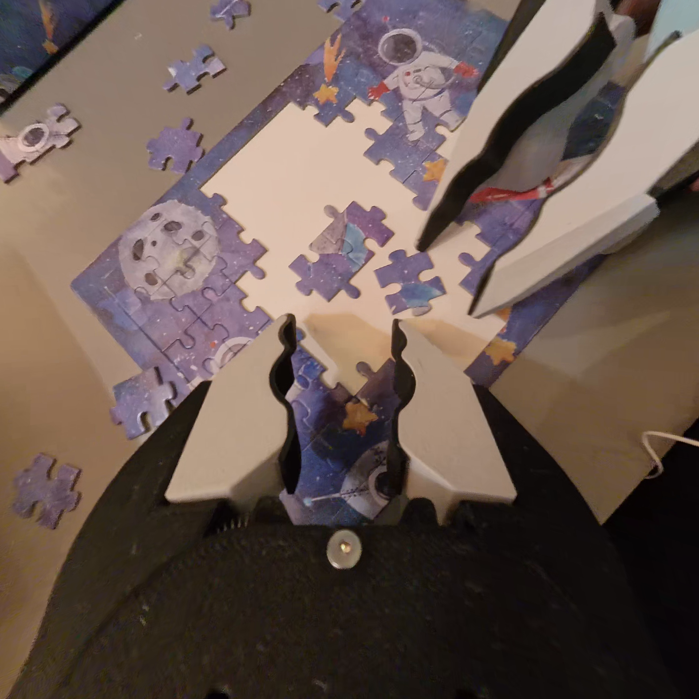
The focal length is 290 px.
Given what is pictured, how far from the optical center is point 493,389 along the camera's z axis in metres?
0.147

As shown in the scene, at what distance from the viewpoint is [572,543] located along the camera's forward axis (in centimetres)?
5.5

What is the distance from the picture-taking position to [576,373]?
0.475ft

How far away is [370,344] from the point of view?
15.6 cm

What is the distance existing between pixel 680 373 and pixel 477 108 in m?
0.155

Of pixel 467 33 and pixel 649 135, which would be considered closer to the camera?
pixel 649 135

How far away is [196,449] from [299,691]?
5.0 cm

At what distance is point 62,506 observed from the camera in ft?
0.500

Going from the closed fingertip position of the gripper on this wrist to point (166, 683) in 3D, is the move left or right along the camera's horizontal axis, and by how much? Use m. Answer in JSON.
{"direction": "left", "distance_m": 0.023}

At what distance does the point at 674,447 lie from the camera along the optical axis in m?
0.137

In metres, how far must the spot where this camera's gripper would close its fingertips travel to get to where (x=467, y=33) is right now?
0.200

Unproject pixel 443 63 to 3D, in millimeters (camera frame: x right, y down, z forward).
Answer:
(58, -177, 182)

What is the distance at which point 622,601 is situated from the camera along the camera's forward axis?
47mm

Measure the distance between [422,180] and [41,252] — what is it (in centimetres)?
23.7

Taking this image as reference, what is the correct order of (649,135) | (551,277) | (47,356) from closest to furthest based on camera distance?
(649,135), (551,277), (47,356)

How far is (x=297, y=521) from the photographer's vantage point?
0.143m

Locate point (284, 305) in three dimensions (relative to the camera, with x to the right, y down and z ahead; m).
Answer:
(-0.036, -0.024, 0.164)

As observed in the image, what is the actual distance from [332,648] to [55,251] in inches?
9.83

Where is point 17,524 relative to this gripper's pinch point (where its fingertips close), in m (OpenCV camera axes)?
(-0.174, 0.106, 0.001)

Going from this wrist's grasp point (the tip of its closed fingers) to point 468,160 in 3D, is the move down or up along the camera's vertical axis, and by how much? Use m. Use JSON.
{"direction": "up", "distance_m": 0.067}

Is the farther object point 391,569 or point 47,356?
point 47,356

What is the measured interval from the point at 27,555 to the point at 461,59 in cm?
37.0

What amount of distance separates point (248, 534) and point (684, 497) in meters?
0.185

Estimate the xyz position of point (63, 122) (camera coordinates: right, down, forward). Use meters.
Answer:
(-0.192, -0.152, 0.197)

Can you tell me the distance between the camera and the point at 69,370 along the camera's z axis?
167 mm

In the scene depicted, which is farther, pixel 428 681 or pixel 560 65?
pixel 560 65

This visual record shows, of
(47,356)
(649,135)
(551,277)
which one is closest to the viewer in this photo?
(649,135)
